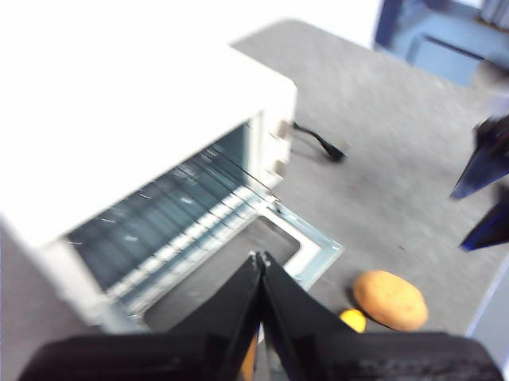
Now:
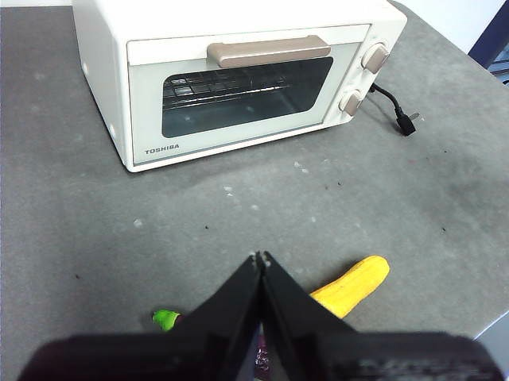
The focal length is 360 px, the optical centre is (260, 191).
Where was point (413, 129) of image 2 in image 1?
[343, 155]
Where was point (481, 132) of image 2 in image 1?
[405, 127]
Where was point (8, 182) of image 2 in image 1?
out of view
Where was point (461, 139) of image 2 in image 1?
[389, 143]
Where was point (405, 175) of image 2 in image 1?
[351, 206]
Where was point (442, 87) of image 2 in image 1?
[357, 94]
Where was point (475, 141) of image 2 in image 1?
[403, 140]
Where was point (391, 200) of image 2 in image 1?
[346, 238]
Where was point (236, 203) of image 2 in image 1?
hidden
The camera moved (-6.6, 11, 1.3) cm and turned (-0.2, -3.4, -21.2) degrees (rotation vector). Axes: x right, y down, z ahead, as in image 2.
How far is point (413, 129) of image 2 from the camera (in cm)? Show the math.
In image 1: (343, 155)
Lens distortion: small
With the camera's turn undone = (343, 155) rotated by (0.2, 3.4, 21.2) degrees = (373, 190)
Disparity in y = 190 − 129 = 61 px
Pixels from centre = 190 − 191 = -1 px
Depth = (focal length × move down − pixels from centre × move ahead) / disparity = (360 × 11 − (-1) × 1.3) / 61 = (3960 − (-1.3)) / 61 = 3961.3 / 61 = 64.9 cm
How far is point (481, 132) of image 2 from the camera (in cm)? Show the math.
In image 1: (405, 127)
Lens distortion: small
With the camera's turn undone = (405, 127) rotated by (0.2, 3.4, 21.2) degrees = (444, 186)
Disparity in y = 186 − 132 = 54 px
Pixels from centre = 186 − 191 = -5 px
Depth = (focal length × move down − pixels from centre × move ahead) / disparity = (360 × 11 − (-5) × 1.3) / 54 = (3960 − (-6.5)) / 54 = 3966.5 / 54 = 73.5 cm
